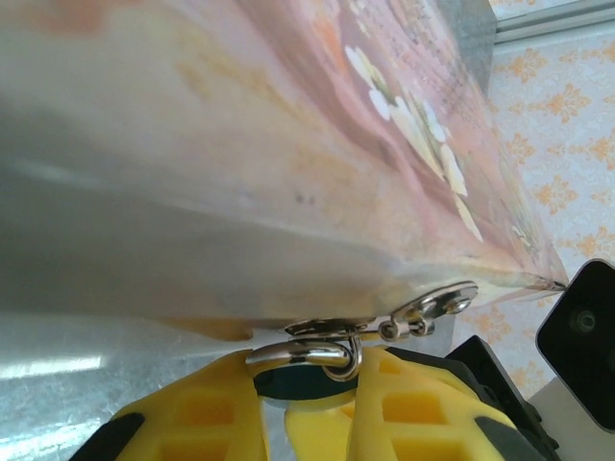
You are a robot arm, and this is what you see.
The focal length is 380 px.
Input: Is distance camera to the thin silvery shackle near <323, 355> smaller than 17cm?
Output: Yes
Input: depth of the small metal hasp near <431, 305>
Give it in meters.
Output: Approximately 0.082m.
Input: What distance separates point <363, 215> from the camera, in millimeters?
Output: It's 61mm away.
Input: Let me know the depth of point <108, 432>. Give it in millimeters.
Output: Maybe 58mm.
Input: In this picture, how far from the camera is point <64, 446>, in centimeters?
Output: It's about 16.4cm away.
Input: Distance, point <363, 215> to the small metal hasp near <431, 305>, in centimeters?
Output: 3.3cm or so.
